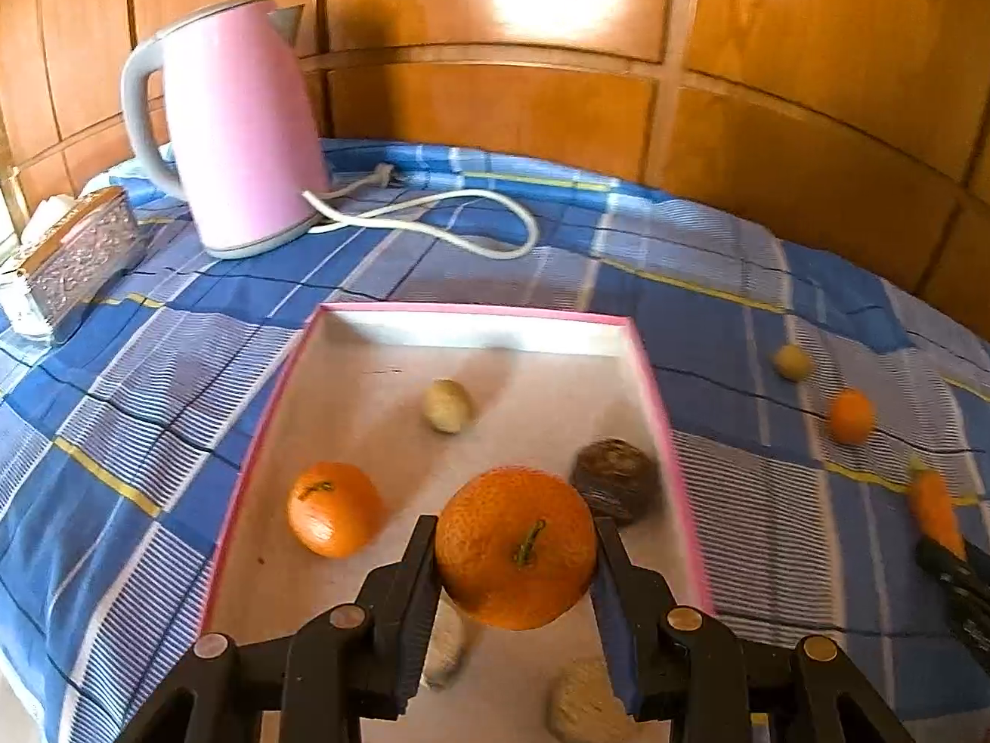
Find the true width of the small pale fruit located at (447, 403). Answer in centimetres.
~2.6 centimeters
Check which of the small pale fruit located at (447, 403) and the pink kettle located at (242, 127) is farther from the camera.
the pink kettle
